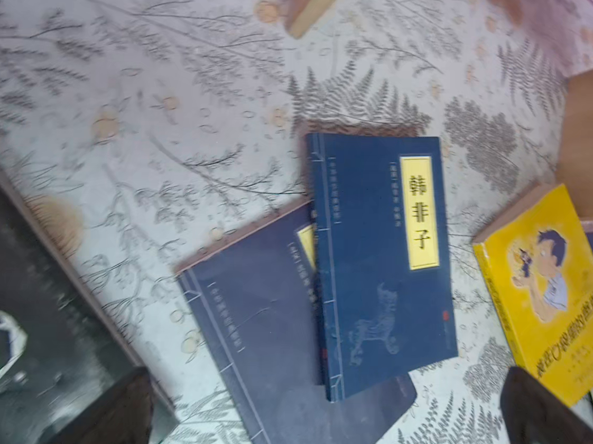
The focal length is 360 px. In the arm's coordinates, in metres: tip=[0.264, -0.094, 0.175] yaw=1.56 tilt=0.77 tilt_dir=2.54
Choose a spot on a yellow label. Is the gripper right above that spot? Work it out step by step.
Yellow label: at (416, 166)
Spot straight below the gripper: (208, 302)
Gap right in the picture ≈ 0.171 m
Gap up in the picture ≈ 0.098 m
Picture right, in the arm's axes = (cos(yaw), sin(yaw)) = (cos(1.56), sin(1.56)) = (0.011, 1.000)
Picture up, in the arm's axes = (-sin(yaw), cos(yaw)) = (-1.000, 0.011)
Move = gap right · picture right + gap up · picture up = 0.171 · (0.011, 1.000) + 0.098 · (-1.000, 0.011) = (-0.096, 0.172) m
Goal = tip + move = (0.264, -0.094) + (-0.096, 0.172) = (0.168, 0.078) m
Length of the move = √((-0.096)² + 0.172²) = 0.197 m
Lined up (within 0.02 m)? 0.197 ≥ 0.02, so no
